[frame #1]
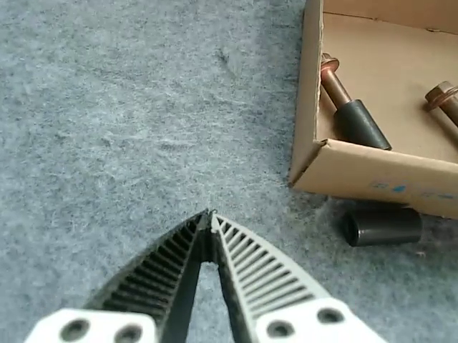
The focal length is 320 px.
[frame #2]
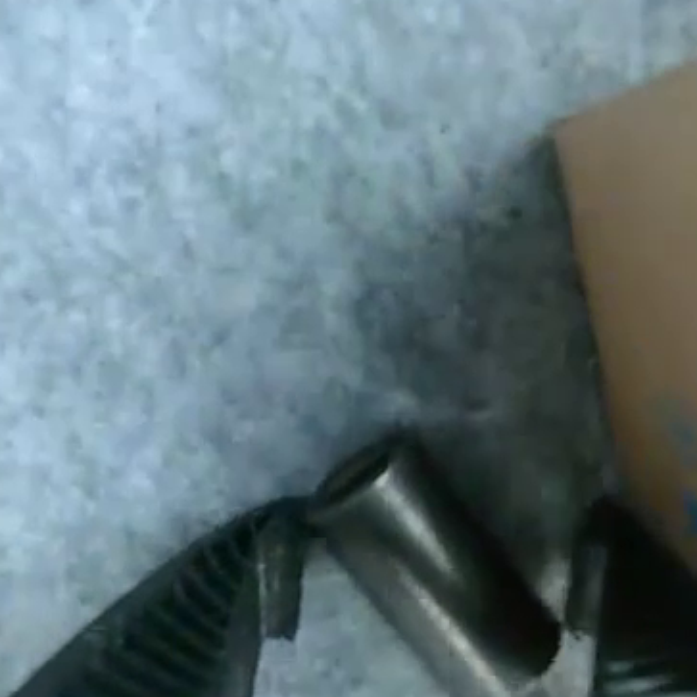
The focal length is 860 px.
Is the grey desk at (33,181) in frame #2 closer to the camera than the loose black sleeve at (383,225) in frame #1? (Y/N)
Y
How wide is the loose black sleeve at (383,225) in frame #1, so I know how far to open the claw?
0.7 inches
